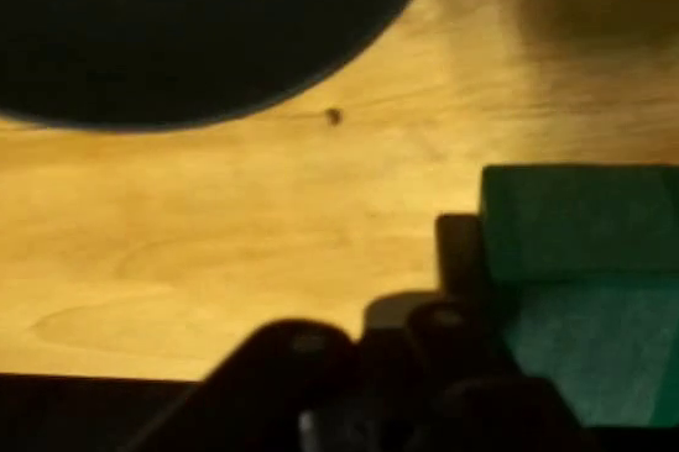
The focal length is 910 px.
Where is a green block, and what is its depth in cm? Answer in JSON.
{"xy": [606, 252], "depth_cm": 14.2}
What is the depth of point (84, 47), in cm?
18.7
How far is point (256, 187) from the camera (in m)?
0.275
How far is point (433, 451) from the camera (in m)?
0.112
